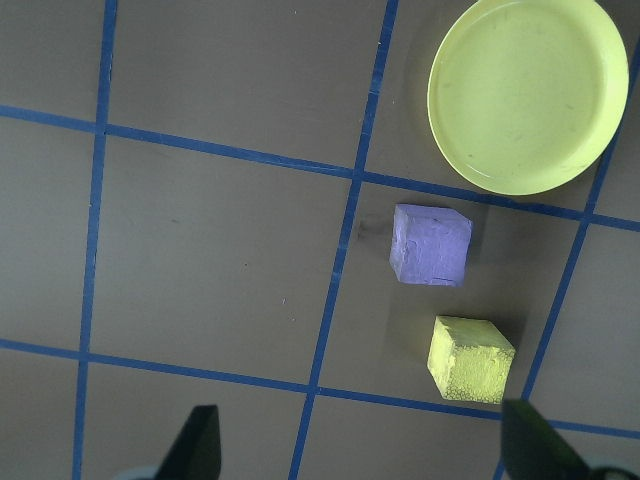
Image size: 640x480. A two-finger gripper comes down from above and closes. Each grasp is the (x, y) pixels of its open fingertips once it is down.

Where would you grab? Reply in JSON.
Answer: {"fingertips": [[381, 254], [473, 234]]}

